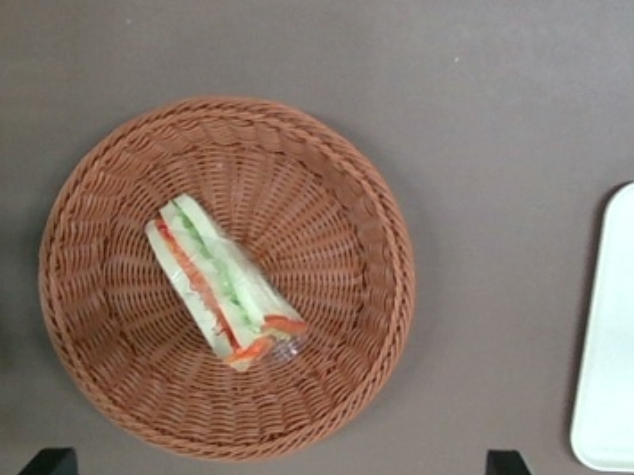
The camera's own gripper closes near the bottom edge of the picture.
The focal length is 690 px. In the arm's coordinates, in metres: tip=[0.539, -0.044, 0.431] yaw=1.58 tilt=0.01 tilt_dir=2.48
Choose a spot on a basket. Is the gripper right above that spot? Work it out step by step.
Basket: at (288, 188)
Where the gripper would land: (317, 224)
Gap right in the image ~ -0.023 m
Gap up in the image ~ 0.029 m
Image right, in the arm's axes = (cos(yaw), sin(yaw)) = (cos(1.58), sin(1.58)) = (-0.009, 1.000)
Image up, in the arm's axes = (-sin(yaw), cos(yaw)) = (-1.000, -0.009)
Move = gap right * image right + gap up * image up = -0.023 * (-0.009, 1.000) + 0.029 * (-1.000, -0.009) = (-0.029, -0.023) m
Goal = tip + move = (0.539, -0.044) + (-0.029, -0.023) = (0.510, -0.067) m
Distance to move = sqrt((-0.029)**2 + (-0.023)**2) = 0.037 m
Lined up (within 0.02 m)? 0.037 >= 0.02, so no
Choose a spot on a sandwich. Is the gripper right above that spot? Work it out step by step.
Sandwich: at (245, 318)
Where the gripper would land: (317, 224)
Gap right in the image ~ -0.048 m
Gap up in the image ~ -0.051 m
Image right, in the arm's axes = (cos(yaw), sin(yaw)) = (cos(1.58), sin(1.58)) = (-0.009, 1.000)
Image up, in the arm's axes = (-sin(yaw), cos(yaw)) = (-1.000, -0.009)
Move = gap right * image right + gap up * image up = -0.048 * (-0.009, 1.000) + (-0.051) * (-1.000, -0.009) = (0.051, -0.048) m
Goal = tip + move = (0.539, -0.044) + (0.051, -0.048) = (0.590, -0.092) m
Distance to move = sqrt(0.051**2 + (-0.048)**2) = 0.070 m
Lined up (within 0.02 m)? 0.070 >= 0.02, so no
